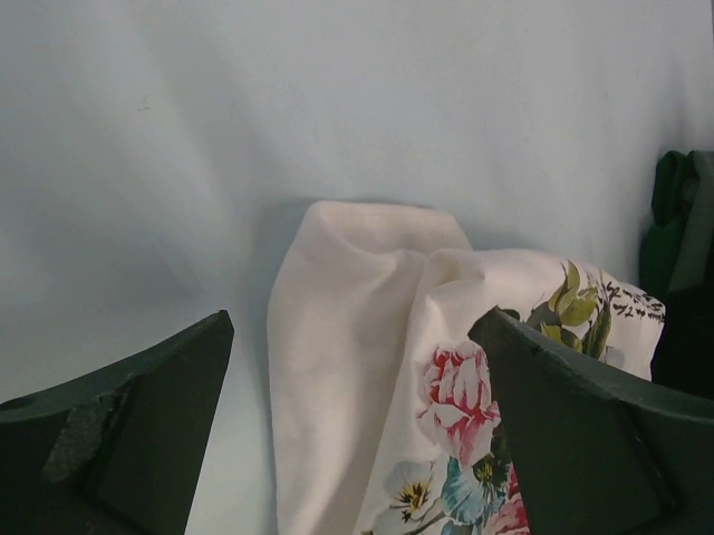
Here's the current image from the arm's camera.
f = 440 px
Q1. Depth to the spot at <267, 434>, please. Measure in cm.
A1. 17.3 cm

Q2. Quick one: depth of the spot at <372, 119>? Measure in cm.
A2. 18.4 cm

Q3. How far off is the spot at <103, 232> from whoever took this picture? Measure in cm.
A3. 13.2 cm

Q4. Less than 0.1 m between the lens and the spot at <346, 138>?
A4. No

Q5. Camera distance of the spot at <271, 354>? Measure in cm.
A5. 15.9 cm

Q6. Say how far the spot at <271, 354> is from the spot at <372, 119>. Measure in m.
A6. 0.105 m

